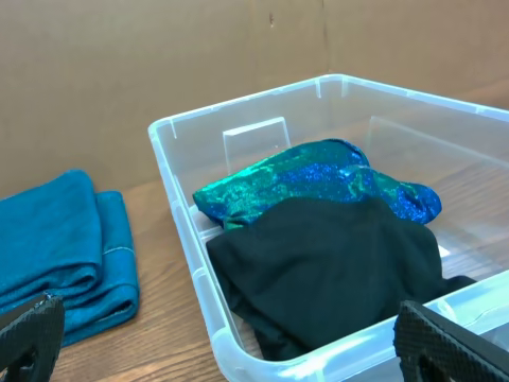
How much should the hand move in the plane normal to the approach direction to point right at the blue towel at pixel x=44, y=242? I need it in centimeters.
Shift 20.9cm left and 14.9cm down.
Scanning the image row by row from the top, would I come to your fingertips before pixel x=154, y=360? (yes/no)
Yes.
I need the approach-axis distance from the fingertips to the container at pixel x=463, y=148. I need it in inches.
I'd say 9.5in.
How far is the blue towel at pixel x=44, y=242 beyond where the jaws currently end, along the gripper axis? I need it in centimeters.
Something like 25.1cm.
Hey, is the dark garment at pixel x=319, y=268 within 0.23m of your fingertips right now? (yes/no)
yes
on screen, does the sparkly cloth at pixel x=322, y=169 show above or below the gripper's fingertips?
In the picture, the sparkly cloth at pixel x=322, y=169 is above the gripper's fingertips.
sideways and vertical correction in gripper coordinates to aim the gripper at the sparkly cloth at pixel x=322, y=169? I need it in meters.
Move 0.111m right and 0.083m down.
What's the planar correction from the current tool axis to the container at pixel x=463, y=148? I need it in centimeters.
Move 22.4cm right and 3.3cm down.
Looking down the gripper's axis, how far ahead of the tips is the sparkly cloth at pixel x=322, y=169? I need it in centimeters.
It's 30.6cm.
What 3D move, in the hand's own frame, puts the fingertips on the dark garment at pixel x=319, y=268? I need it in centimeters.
You'd move 6.7cm right, 9.0cm down and 13.1cm forward.
